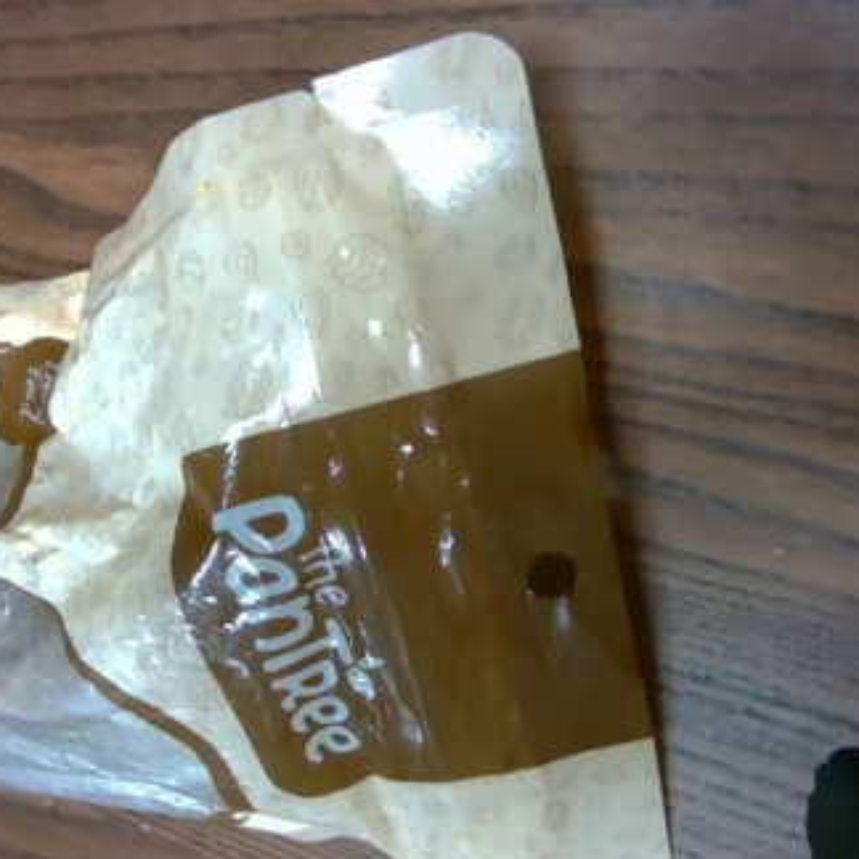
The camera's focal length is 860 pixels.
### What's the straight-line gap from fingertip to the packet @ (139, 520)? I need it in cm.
7.1

